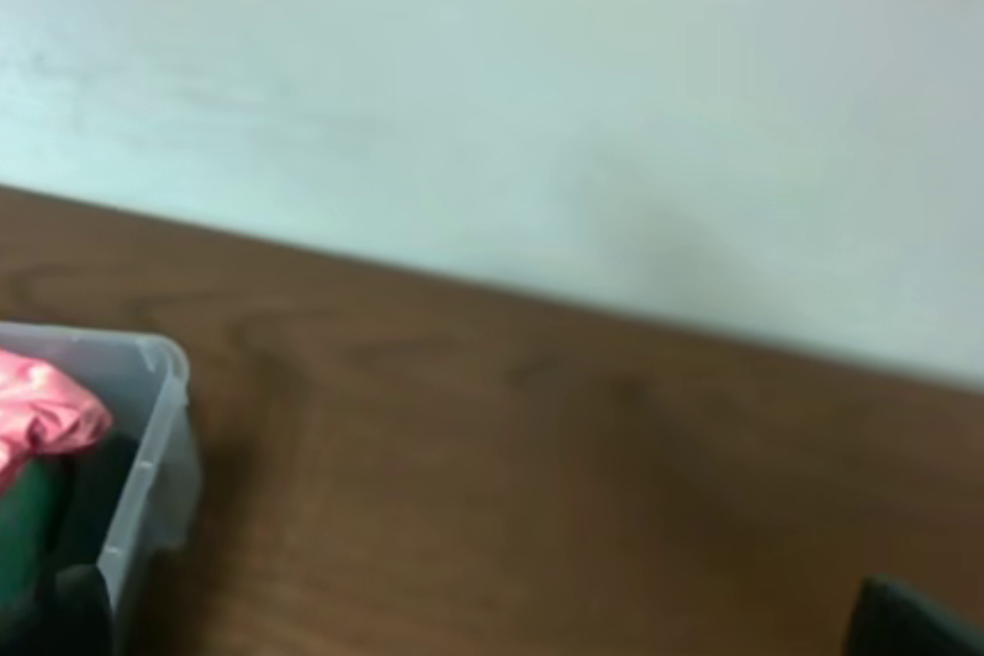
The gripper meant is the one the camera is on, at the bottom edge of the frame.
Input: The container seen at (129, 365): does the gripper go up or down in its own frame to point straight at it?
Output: down
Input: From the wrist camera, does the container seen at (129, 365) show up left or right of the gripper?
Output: left
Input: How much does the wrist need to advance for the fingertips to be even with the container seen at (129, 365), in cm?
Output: 35.2
